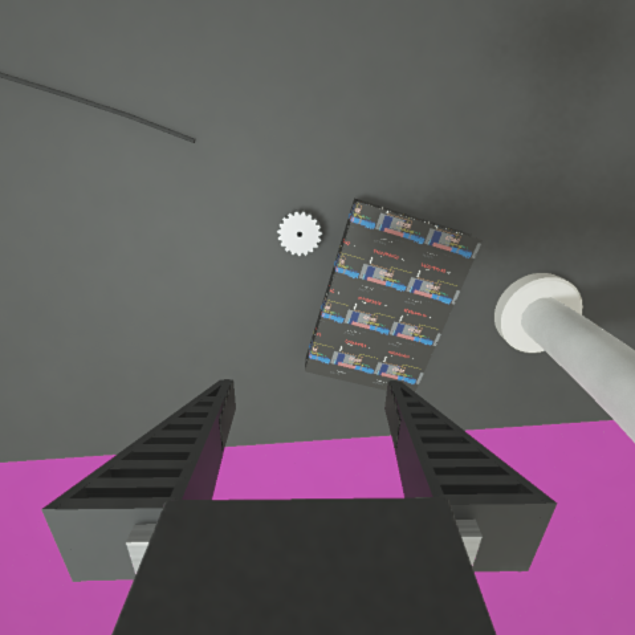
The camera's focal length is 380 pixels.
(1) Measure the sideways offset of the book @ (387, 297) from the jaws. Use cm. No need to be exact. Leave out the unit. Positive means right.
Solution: 7
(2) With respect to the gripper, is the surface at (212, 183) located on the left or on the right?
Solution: left
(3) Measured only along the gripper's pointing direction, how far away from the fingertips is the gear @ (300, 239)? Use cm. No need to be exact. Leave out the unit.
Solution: 24
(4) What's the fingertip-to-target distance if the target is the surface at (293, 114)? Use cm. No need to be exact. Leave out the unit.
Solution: 29
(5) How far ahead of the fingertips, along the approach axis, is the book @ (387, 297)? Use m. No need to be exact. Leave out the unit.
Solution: 0.22
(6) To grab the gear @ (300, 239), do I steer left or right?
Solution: left
